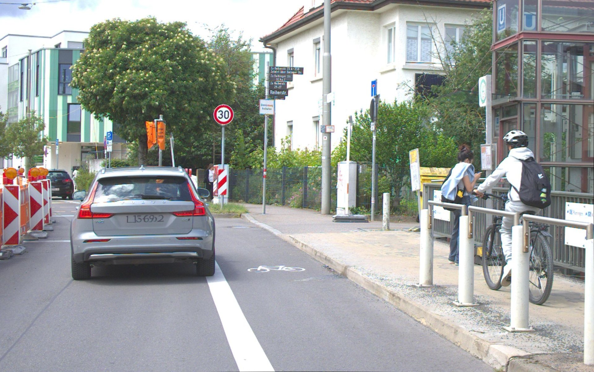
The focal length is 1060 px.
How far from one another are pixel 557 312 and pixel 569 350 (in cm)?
200

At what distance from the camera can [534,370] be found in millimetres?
6959

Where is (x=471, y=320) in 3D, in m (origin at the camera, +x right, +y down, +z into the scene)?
(1.51, 1.18, 9.08)

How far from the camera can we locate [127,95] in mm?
39753

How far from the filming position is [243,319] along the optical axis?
1009 cm

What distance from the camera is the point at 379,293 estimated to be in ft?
39.3

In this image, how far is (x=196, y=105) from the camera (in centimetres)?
4073

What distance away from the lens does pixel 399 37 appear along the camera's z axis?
39.4m

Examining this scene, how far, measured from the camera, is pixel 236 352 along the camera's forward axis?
8.49 meters

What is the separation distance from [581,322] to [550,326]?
1.58ft

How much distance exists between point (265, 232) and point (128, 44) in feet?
67.3

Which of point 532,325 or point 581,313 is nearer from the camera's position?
point 532,325

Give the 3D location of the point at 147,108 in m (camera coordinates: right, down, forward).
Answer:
(-5.64, -2.78, 40.57)

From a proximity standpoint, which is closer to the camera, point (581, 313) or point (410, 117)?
point (581, 313)

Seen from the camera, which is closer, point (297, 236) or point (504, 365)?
point (504, 365)

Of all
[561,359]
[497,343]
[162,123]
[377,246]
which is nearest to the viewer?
[561,359]

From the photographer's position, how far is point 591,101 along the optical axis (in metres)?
19.7

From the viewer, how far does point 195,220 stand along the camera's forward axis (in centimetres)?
1285

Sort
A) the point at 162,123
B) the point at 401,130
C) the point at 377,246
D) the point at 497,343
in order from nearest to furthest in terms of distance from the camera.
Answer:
the point at 497,343 < the point at 377,246 < the point at 401,130 < the point at 162,123

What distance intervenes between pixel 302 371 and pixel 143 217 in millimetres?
5556

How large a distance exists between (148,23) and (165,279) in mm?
28759

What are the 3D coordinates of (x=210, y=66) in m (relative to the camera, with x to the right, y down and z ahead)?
(-3.26, -4.44, 41.13)

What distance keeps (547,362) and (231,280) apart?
636cm
